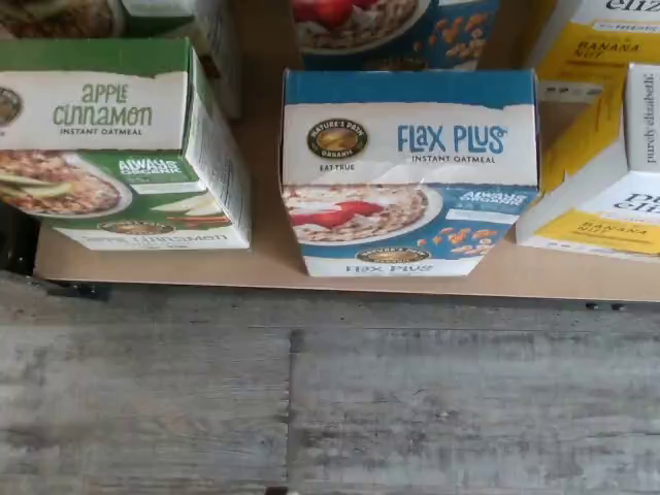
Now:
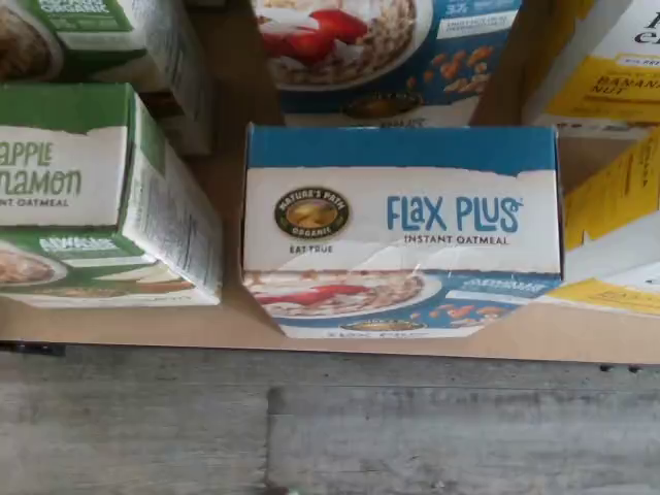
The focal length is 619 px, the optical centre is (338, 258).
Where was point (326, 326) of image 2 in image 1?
[344, 256]
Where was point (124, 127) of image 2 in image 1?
[185, 72]
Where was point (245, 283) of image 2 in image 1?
[284, 195]
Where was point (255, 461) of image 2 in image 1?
[279, 393]
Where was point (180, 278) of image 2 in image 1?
[222, 213]
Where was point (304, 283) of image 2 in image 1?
[331, 197]
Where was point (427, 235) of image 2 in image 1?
[430, 155]
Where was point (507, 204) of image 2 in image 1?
[495, 131]
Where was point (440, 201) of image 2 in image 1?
[441, 129]
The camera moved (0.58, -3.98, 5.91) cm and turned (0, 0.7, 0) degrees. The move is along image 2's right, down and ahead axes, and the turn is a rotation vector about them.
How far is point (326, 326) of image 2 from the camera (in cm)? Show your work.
Same point in image 1: (344, 256)
Lens distortion: small
With the camera's turn undone = (344, 256) rotated by (0, -0.7, 0) degrees = (336, 256)
Parallax in y = 256 - 326 = -70 px
Pixels from centre = 256 - 258 = -2 px
Depth = (focal length * move down - pixels from centre * move ahead) / parallax = (619 * (-3.98) - (-2) * 5.91) / (-70) = (-2463.62 - (-11.82)) / (-70) = -2451.8 / (-70) = 35.0 cm
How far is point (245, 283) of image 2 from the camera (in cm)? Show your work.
Same point in image 1: (284, 195)
Lens distortion: small
With the camera's turn undone = (284, 195) rotated by (0, -0.7, 0) degrees = (276, 195)
Parallax in y = 195 - 283 = -88 px
Pixels from centre = 195 - 258 = -63 px
Depth = (focal length * move down - pixels from centre * move ahead) / parallax = (619 * (-3.98) - (-63) * 5.91) / (-88) = (-2463.62 - (-372.33)) / (-88) = -2091.29 / (-88) = 23.8 cm
